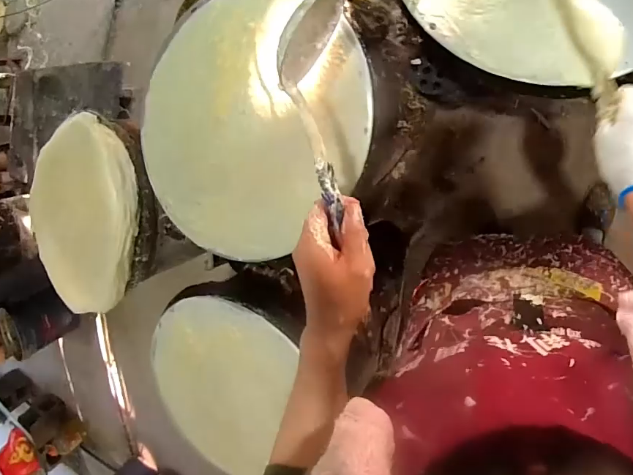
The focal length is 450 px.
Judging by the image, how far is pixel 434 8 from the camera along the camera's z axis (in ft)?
1.552

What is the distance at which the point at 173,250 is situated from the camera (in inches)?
37.71

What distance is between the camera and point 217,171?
0.635 metres

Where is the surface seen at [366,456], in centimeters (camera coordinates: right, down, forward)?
(1.9, 10.6, 20.2)

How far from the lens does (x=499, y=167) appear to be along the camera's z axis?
1.206m

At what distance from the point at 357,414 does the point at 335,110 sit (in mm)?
393

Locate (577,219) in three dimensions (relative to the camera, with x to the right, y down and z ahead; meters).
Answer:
(0.753, -0.058, 1.155)

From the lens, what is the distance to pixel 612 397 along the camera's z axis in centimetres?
20.9

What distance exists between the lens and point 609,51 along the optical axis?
0.386 metres

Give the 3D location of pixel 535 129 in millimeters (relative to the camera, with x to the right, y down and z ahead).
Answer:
(601, -315, 1137)

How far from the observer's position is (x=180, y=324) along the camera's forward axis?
754 millimetres

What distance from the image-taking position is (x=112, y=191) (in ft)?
2.408

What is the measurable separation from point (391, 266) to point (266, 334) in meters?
0.486

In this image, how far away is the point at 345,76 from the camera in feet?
1.734
